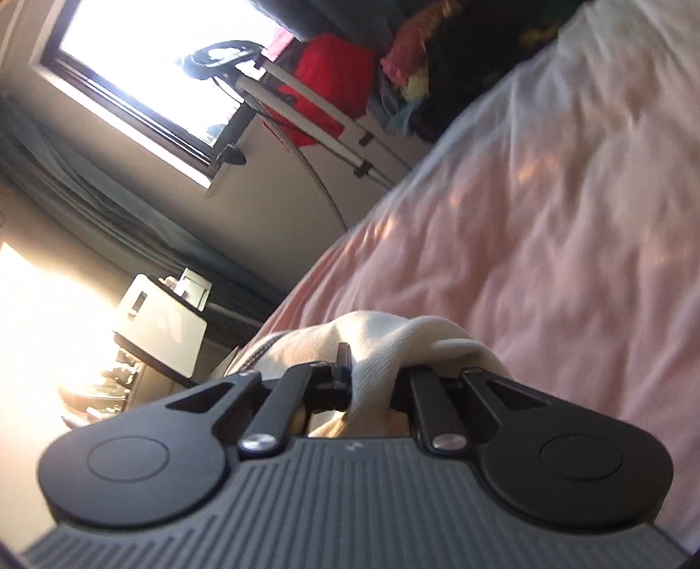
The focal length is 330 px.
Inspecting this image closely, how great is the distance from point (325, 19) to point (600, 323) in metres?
1.287

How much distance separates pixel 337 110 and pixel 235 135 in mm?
687

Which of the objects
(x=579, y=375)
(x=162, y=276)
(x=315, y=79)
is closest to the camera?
(x=579, y=375)

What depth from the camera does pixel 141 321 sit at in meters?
0.982

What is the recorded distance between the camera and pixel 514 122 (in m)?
0.267

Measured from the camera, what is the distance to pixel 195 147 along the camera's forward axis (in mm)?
1428

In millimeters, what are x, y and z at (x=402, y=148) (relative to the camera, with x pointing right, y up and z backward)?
(174, 471, -1147)

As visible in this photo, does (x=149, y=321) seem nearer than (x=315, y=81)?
No

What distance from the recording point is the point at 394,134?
110.5 centimetres

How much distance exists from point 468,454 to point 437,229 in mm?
249

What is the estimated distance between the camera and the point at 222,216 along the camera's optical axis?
4.989 ft

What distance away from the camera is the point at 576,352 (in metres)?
0.146

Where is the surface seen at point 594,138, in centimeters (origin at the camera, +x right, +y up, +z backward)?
(18.7, 10.6, -18.8)

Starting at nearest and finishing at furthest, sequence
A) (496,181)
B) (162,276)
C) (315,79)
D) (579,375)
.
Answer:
(579,375) < (496,181) < (315,79) < (162,276)

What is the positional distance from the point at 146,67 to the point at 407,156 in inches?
54.32

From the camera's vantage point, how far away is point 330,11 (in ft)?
3.004

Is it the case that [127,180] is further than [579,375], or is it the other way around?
[127,180]

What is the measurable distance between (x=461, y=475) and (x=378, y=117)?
1.216m

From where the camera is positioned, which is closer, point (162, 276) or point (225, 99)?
point (225, 99)

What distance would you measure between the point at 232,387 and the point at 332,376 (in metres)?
0.032

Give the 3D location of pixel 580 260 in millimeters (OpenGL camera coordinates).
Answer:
(141, 8, -169)

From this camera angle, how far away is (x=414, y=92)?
3.024 feet

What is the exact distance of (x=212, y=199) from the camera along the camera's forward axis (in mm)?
1467
